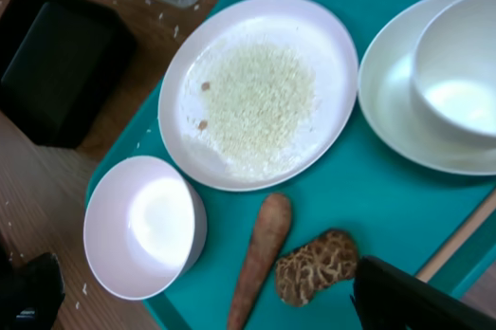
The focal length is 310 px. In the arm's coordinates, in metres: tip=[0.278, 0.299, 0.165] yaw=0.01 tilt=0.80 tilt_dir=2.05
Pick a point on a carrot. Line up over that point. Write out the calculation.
Carrot: at (273, 220)
Spot straight below the gripper: (292, 254)
Gap right in the image: about -0.013 m
Gap up in the image: about 0.024 m
Image right, in the arm's axes = (cos(yaw), sin(yaw)) = (cos(0.01), sin(0.01)) = (1.000, 0.010)
Image up, in the arm's axes = (-sin(yaw), cos(yaw)) = (-0.010, 1.000)
Move = gap right * image right + gap up * image up = -0.013 * (1.000, 0.010) + 0.024 * (-0.010, 1.000) = (-0.013, 0.024) m
New position = tip + move = (0.278, 0.299) + (-0.013, 0.024) = (0.265, 0.323) m
Distance to move = sqrt((-0.013)^2 + 0.024^2) = 0.027 m
Lined up to begin with (within 0.02 m)? 0.027 >= 0.02, so no
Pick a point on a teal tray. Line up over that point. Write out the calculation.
Teal tray: at (364, 192)
Spot straight below the gripper: (292, 254)
Gap right in the image: about 0.052 m
Gap up in the image: about 0.044 m
Image right, in the arm's axes = (cos(yaw), sin(yaw)) = (cos(0.01), sin(0.01)) = (1.000, 0.010)
Image up, in the arm's axes = (-sin(yaw), cos(yaw)) = (-0.010, 1.000)
Move = gap right * image right + gap up * image up = 0.052 * (1.000, 0.010) + 0.044 * (-0.010, 1.000) = (0.052, 0.045) m
New position = tip + move = (0.278, 0.299) + (0.052, 0.045) = (0.330, 0.344) m
Distance to move = sqrt(0.052^2 + 0.045^2) = 0.069 m
Lined up to begin with (within 0.02 m)? 0.069 >= 0.02, so no
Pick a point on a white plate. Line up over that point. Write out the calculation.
White plate: at (286, 21)
Spot straight below the gripper: (292, 254)
Gap right in the image: about 0.006 m
Gap up in the image: about 0.203 m
Image right, in the arm's axes = (cos(yaw), sin(yaw)) = (cos(0.01), sin(0.01)) = (1.000, 0.010)
Image up, in the arm's axes = (-sin(yaw), cos(yaw)) = (-0.010, 1.000)
Move = gap right * image right + gap up * image up = 0.006 * (1.000, 0.010) + 0.203 * (-0.010, 1.000) = (0.004, 0.203) m
New position = tip + move = (0.278, 0.299) + (0.004, 0.203) = (0.282, 0.502) m
Distance to move = sqrt(0.004^2 + 0.203^2) = 0.203 m
Lined up to begin with (within 0.02 m)? 0.203 >= 0.02, so no
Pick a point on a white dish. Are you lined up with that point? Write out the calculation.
White dish: at (145, 227)
Spot straight below the gripper: (292, 254)
Gap right in the image: about -0.148 m
Gap up in the image: about 0.022 m
Image right, in the arm's axes = (cos(yaw), sin(yaw)) = (cos(0.01), sin(0.01)) = (1.000, 0.010)
Image up, in the arm's axes = (-sin(yaw), cos(yaw)) = (-0.010, 1.000)
Move = gap right * image right + gap up * image up = -0.148 * (1.000, 0.010) + 0.022 * (-0.010, 1.000) = (-0.148, 0.021) m
New position = tip + move = (0.278, 0.299) + (-0.148, 0.021) = (0.130, 0.320) m
Distance to move = sqrt((-0.148)^2 + 0.021^2) = 0.149 m
Lined up (within 0.02 m)? 0.149 >= 0.02, so no
